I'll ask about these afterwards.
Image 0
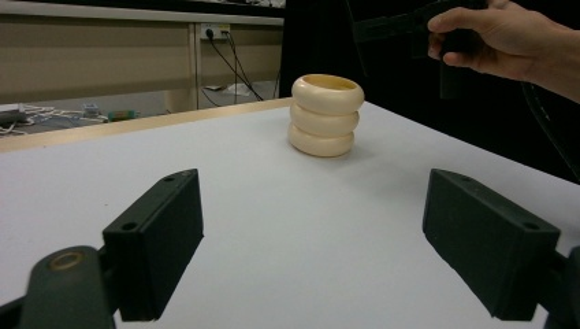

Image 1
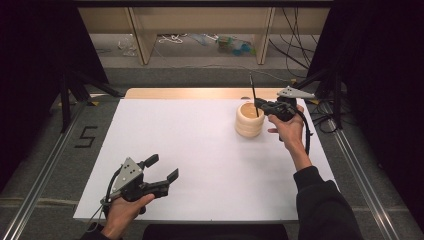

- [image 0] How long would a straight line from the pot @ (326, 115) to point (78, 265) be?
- It's about 14.4 inches.
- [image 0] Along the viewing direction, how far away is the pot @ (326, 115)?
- 15.9 inches from the camera.
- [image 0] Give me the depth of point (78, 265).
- Depth: 2.3 inches.
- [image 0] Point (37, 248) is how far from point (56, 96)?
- 60.0 inches or so.
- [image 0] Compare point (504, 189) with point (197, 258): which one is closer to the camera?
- point (197, 258)
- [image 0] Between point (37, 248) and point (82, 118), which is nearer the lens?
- point (37, 248)
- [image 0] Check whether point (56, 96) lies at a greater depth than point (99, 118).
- No.
